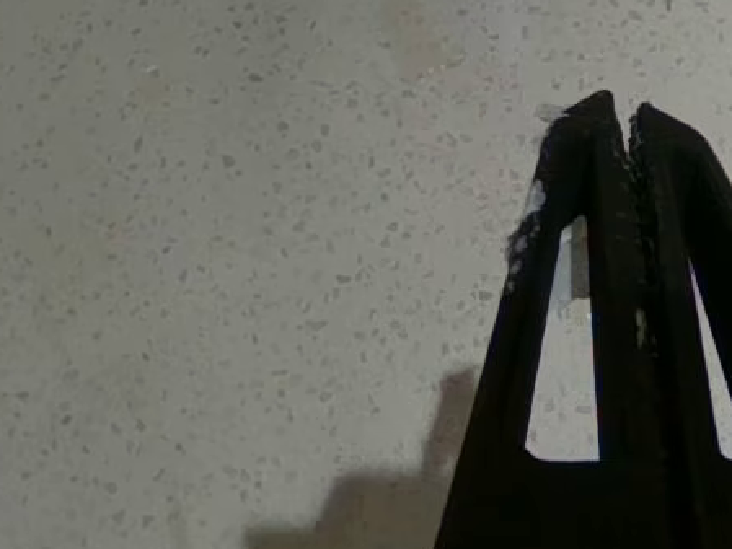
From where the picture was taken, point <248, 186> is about 37.2 centimetres away.
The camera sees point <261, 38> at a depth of 38.8 centimetres.
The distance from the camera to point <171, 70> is 39.3 centimetres.
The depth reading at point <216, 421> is 35.0 centimetres.
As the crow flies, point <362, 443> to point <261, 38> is 15.2 centimetres.
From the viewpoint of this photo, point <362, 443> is 33.6 centimetres away.
